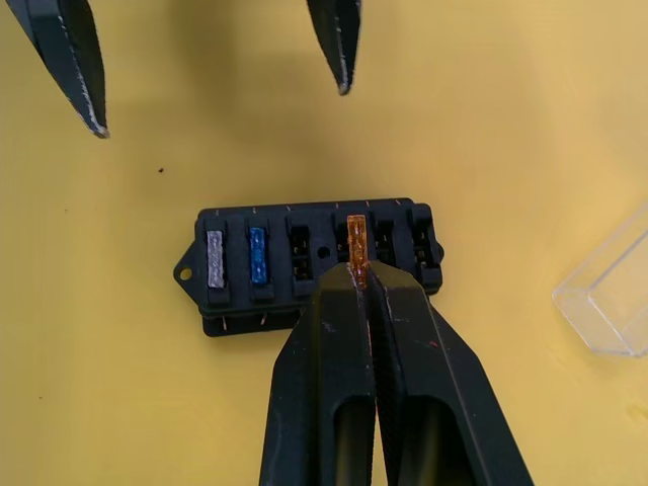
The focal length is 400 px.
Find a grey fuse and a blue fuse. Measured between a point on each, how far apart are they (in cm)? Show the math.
Grey fuse: at (214, 258), depth ≈ 13.8 cm
Blue fuse: at (258, 254), depth ≈ 14.1 cm
Difference in the image plane ≈ 1.5 cm
Depth difference = 14.1 - 13.8 = 0.3 cm
Total distance = sqrt(difference in the image plane^2 + depth difference^2) = sqrt(1.5^2 + 0.3^2) = 1.5 cm
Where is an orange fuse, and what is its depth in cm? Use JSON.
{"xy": [355, 235], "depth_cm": 10.9}
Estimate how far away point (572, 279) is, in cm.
19.4
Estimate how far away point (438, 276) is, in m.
0.16
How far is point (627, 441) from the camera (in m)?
0.18
